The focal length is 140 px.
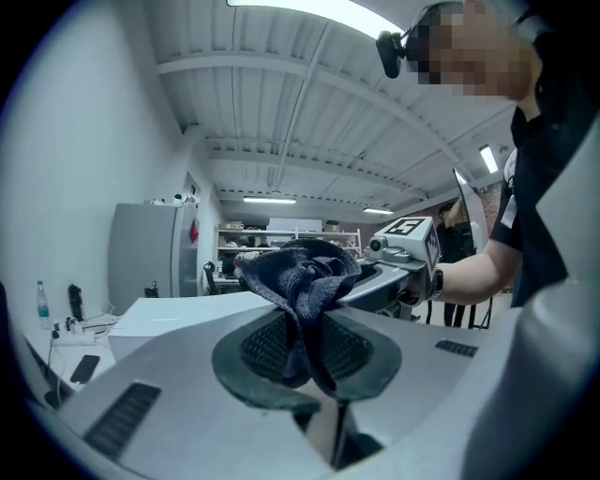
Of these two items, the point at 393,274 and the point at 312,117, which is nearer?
the point at 393,274

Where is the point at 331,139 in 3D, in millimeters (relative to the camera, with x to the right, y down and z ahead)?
(468, -1457, 1898)

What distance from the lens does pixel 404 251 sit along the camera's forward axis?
0.161m

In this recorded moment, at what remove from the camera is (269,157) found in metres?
2.175

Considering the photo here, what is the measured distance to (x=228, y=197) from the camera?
3402mm

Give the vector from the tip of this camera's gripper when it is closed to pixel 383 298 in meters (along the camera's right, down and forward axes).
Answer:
(0.078, 0.013, 0.017)

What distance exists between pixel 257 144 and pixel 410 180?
344.5cm

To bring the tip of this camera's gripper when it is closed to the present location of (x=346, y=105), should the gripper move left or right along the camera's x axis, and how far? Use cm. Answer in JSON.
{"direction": "right", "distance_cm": 54.4}

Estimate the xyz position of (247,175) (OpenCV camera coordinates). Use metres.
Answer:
(-1.136, -1.271, 2.825)

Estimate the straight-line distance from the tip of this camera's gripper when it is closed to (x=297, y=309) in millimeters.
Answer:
24

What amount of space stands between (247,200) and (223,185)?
2.809 ft

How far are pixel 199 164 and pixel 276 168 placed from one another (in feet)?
4.640

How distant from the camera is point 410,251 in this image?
0.154 m

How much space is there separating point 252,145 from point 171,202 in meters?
1.477

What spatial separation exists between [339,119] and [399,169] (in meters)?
1.806

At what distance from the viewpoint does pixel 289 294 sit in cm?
9.2

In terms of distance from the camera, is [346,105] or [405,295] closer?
[405,295]

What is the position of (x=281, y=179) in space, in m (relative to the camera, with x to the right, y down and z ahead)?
(-0.428, -1.246, 3.063)

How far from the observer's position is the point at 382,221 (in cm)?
473.5

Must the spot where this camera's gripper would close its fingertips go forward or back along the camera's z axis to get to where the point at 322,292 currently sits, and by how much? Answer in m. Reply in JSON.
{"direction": "back", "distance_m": 0.019}

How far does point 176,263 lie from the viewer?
68.3 cm

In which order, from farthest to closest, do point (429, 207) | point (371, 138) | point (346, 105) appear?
point (429, 207)
point (371, 138)
point (346, 105)

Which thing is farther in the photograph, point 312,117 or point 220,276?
point 220,276

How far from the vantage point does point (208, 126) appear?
1468mm

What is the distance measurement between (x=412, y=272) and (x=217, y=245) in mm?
3595

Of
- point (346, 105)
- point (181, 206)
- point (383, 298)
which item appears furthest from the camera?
point (346, 105)

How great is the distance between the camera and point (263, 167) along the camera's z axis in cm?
256.8
